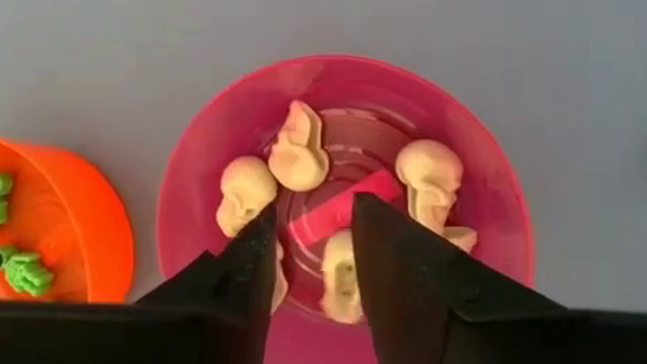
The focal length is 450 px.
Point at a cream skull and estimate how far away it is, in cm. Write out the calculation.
Location: (249, 188)
Edge pixels: (217, 214), (267, 167)
Span in the image = √((267 − 217)² + (214 − 167)²) = 69 px
Physical span ≈ 2.8 cm
Depth = focal length × physical span / span in the image = 450 × 2.8 / 69 = 18.3 cm
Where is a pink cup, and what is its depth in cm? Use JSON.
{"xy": [382, 106], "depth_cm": 16.3}
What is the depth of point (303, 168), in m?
0.164
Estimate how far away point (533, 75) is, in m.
0.158
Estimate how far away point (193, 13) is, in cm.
19.6
